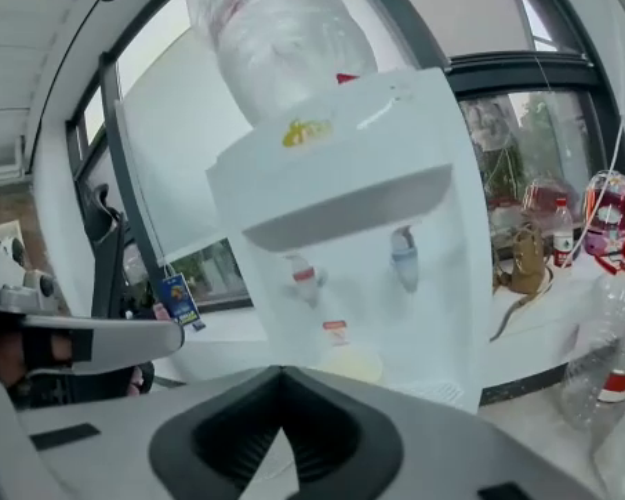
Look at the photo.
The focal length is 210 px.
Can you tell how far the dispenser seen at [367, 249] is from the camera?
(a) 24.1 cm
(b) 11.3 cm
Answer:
a
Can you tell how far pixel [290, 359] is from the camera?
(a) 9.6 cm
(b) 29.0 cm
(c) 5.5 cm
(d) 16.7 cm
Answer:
b
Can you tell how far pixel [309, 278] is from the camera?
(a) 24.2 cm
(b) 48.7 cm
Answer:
a
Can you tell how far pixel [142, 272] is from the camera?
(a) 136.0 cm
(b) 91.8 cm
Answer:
a
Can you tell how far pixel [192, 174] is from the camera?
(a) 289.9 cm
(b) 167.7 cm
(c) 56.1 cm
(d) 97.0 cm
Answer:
d
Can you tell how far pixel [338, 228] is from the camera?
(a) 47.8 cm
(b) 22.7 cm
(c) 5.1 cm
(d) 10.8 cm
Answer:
b
